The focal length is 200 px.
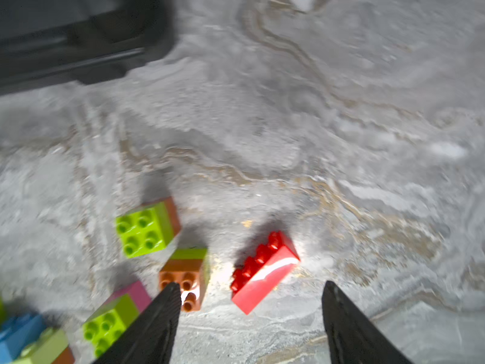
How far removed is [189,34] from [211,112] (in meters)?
0.064

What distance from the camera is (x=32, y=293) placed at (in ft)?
0.710

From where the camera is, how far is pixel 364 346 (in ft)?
0.199

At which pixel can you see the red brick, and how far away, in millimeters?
[264, 271], 166 millimeters

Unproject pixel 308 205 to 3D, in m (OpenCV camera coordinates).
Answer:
(0.062, 0.021, 0.188)

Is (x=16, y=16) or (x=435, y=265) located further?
(x=435, y=265)

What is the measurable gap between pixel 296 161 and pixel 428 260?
15.8 centimetres

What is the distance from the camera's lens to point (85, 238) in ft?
0.675

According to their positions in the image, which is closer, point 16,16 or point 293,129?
point 16,16

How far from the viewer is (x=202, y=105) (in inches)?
7.19

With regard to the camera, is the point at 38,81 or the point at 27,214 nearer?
the point at 38,81

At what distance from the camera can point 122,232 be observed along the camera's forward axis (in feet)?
0.519

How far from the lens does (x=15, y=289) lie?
0.711 ft

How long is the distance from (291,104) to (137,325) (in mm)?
172

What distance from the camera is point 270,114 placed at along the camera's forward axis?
0.180 metres

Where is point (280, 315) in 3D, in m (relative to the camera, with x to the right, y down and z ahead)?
(0.039, 0.124, 0.204)

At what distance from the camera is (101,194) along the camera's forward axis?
19.9 cm

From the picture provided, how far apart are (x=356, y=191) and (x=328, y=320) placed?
0.127 m
